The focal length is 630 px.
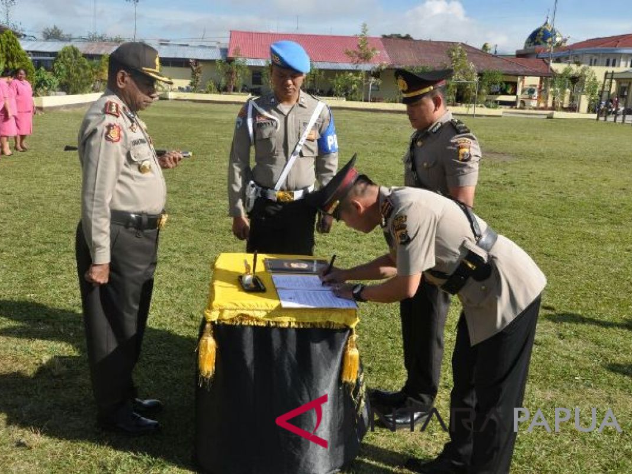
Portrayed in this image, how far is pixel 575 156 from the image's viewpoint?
18635mm

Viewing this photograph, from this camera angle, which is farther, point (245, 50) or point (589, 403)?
point (245, 50)

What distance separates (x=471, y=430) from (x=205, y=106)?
114 feet

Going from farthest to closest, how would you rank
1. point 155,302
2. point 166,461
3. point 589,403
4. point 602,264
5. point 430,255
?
point 602,264 > point 155,302 > point 589,403 > point 166,461 > point 430,255

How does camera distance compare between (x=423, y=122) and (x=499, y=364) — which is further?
(x=423, y=122)

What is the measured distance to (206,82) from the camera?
5898cm

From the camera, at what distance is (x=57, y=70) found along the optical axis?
118 ft

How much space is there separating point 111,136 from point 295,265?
3.82ft

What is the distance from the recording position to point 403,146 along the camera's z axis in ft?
62.2

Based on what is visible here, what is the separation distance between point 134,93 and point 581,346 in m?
3.91

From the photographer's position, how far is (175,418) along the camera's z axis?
12.1 ft

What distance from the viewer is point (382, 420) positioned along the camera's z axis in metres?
3.83

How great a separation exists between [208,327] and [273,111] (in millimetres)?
1718

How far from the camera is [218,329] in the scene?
2.87 m

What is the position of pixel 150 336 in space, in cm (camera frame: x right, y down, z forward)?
(-126, 76, 478)

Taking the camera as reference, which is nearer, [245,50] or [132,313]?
[132,313]

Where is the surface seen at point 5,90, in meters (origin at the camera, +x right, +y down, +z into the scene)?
(-6.63, -3.13, 13.29)

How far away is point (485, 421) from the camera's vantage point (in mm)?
2916

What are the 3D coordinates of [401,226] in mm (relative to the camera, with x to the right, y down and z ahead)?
(353, -43, 2614)

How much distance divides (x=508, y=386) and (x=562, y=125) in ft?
109

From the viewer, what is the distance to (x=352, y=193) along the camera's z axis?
266 cm

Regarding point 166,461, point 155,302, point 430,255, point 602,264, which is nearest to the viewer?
point 430,255

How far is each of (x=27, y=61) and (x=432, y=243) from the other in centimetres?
2337
